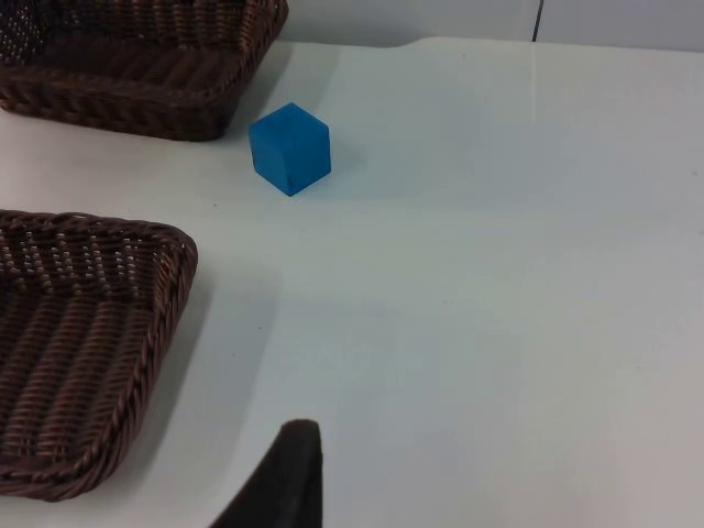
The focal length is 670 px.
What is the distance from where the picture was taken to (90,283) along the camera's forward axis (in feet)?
1.581

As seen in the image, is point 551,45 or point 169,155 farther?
point 551,45

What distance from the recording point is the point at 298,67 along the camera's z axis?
70.2cm

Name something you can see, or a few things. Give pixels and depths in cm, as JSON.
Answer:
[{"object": "blue cube", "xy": [290, 147], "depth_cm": 53.9}]

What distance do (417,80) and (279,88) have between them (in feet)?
0.458

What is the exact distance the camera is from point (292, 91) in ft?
2.212

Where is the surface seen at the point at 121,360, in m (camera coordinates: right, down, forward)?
(-0.154, 0.052, 0.454)

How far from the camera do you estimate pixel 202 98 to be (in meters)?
0.557

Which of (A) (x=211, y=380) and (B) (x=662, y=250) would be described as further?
(B) (x=662, y=250)

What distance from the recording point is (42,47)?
2.304 feet

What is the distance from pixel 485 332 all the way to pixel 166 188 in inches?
11.80

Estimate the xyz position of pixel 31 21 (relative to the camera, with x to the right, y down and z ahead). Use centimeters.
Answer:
(-32.8, -26.9, 69.4)

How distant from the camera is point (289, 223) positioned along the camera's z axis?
0.551m

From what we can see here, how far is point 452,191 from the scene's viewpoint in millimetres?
573

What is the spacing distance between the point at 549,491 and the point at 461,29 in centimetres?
51.4

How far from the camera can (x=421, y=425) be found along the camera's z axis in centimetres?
42.9
